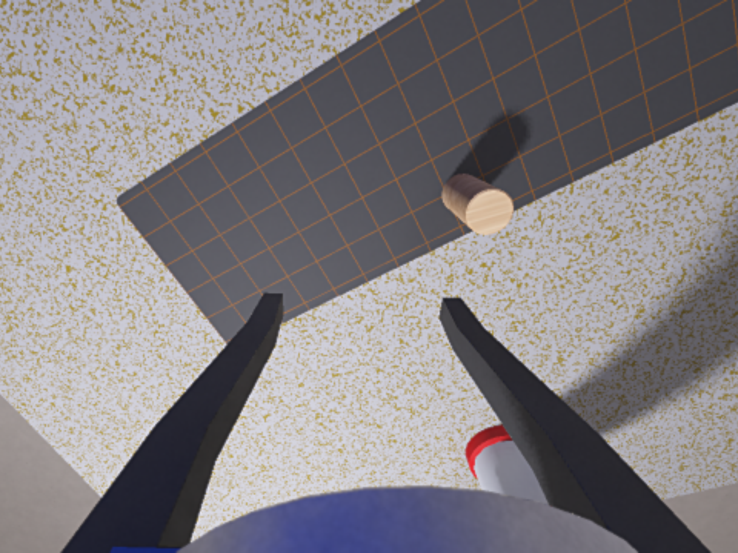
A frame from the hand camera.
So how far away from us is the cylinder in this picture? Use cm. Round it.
Roughly 29 centimeters
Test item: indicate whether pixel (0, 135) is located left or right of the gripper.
Left
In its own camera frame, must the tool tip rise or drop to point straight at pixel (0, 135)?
Up
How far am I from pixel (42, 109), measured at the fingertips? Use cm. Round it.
Roughly 39 centimeters
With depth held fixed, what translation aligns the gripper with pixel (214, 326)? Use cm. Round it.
15 centimeters to the left, 17 centimeters down
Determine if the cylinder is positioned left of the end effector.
No
